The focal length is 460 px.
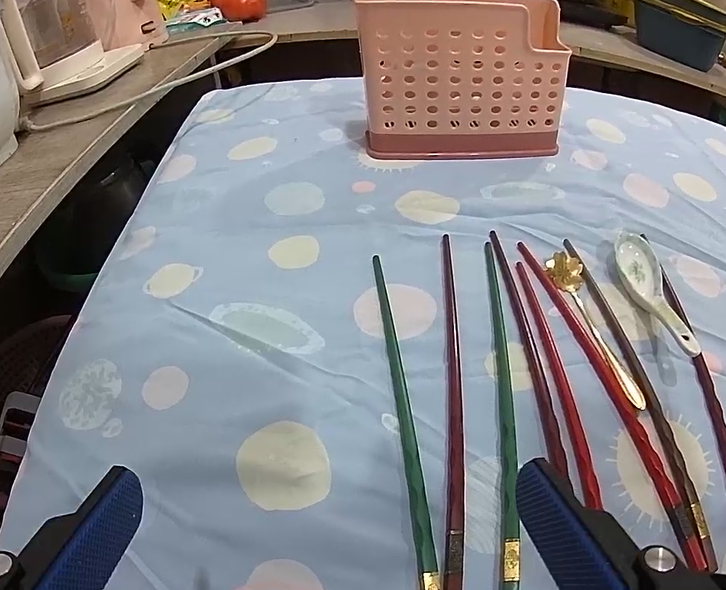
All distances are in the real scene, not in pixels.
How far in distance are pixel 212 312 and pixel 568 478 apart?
22.7 cm

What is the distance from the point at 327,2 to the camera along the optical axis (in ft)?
2.81

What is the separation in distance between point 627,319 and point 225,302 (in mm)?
261

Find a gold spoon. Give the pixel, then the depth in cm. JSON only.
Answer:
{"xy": [593, 325], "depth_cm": 25.9}

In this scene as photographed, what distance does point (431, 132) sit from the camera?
386 millimetres

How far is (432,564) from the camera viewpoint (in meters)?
0.17

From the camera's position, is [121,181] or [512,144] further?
[121,181]

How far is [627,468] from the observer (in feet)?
0.64

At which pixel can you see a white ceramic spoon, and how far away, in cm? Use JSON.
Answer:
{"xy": [649, 291], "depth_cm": 26.9}

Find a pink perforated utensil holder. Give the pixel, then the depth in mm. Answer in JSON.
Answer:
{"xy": [459, 75], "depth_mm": 345}

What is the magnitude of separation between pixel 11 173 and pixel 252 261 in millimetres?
291

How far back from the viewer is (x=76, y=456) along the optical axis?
211 mm

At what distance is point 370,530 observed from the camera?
7.27 inches

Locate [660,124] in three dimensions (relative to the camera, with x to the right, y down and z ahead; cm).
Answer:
(38.5, -22.6, 47.2)

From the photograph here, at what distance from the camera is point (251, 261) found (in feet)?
1.02

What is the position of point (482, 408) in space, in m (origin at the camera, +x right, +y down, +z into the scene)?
(0.062, 0.057, 0.226)

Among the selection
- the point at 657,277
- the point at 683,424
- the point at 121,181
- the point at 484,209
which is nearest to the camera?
the point at 683,424

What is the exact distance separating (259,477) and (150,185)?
1.097ft

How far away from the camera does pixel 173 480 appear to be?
20.1cm

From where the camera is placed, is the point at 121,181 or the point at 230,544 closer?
the point at 230,544
